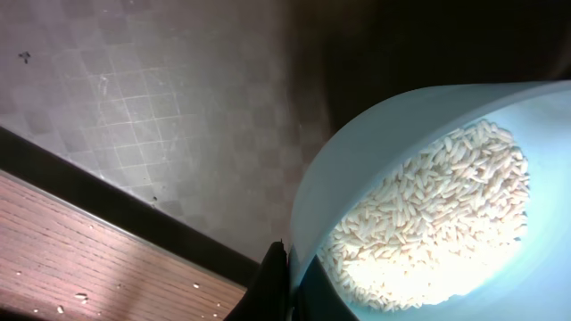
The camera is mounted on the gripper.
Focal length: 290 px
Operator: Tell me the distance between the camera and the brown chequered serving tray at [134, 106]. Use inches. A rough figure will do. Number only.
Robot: 6
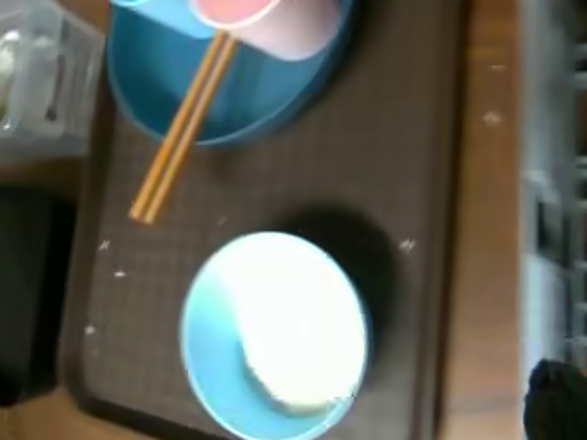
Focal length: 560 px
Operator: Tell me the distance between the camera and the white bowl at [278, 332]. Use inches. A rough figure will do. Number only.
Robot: 14
